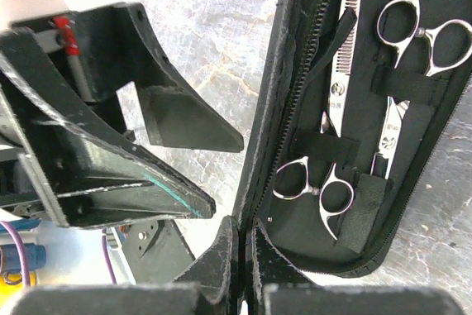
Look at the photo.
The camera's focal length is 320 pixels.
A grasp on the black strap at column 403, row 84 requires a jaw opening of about 0.6 inches.
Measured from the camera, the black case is 4.2 inches away.
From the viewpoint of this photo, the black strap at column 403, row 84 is 7.4 inches away.
